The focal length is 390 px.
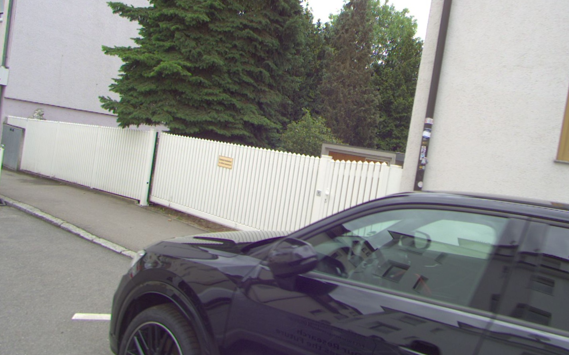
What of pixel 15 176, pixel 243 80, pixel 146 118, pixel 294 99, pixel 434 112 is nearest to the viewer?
pixel 434 112

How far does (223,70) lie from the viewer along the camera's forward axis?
931 cm

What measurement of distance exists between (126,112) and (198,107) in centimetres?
153

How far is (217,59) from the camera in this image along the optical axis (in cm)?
909

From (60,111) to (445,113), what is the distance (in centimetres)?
1412

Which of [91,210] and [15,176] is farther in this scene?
[15,176]

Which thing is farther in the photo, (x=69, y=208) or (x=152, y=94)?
(x=152, y=94)

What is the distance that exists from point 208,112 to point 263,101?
1.48m

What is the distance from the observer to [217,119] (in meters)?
9.22

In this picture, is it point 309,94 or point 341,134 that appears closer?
point 341,134

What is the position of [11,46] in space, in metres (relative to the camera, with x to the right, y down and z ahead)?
(-8.65, -4.03, 13.25)

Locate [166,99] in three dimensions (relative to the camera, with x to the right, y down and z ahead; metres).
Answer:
(-2.66, -1.72, 9.17)

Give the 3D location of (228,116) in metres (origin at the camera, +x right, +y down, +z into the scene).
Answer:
(-1.31, -1.41, 9.49)

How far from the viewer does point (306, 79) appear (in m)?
24.5

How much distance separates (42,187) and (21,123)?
3.88 m

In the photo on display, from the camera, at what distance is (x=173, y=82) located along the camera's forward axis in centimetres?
905

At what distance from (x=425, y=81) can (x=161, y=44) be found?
251 inches

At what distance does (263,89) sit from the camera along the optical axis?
993cm

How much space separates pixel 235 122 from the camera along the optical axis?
31.6 feet

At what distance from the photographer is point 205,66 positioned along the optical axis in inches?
356

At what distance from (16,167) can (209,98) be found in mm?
7444

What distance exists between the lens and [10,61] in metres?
13.3

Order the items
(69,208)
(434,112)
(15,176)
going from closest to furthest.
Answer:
(434,112), (69,208), (15,176)
